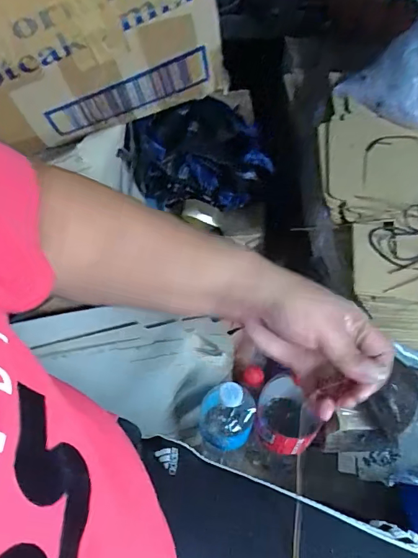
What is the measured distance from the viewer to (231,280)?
334 mm

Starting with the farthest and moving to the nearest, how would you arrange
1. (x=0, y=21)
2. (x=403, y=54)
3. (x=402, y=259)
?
(x=403, y=54) → (x=402, y=259) → (x=0, y=21)

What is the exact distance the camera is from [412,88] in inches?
20.38

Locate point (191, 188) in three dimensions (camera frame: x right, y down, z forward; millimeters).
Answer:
(-25, -107, 589)

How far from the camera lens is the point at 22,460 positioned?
14.5 centimetres

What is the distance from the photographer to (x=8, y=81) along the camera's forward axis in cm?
40.2

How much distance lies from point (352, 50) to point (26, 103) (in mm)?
443

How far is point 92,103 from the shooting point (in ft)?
1.465

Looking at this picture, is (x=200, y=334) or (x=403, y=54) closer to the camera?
(x=403, y=54)

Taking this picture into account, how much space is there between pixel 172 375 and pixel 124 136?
0.327m

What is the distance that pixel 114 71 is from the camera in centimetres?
42.7

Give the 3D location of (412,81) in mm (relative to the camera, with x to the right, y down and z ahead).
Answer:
(210, -197, 515)

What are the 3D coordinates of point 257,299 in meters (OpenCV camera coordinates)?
(0.035, 0.019, 0.332)

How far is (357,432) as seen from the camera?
59.2 cm

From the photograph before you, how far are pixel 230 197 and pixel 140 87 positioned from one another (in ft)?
0.613

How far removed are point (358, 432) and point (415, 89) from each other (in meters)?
0.415

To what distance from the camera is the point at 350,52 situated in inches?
25.74

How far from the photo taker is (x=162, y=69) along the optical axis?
1.446ft

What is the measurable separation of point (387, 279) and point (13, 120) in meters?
0.373

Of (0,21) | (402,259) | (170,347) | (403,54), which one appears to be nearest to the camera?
(0,21)

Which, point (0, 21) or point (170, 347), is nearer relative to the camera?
point (0, 21)

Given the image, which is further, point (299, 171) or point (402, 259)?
point (299, 171)

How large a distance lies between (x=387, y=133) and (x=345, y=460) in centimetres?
52.2
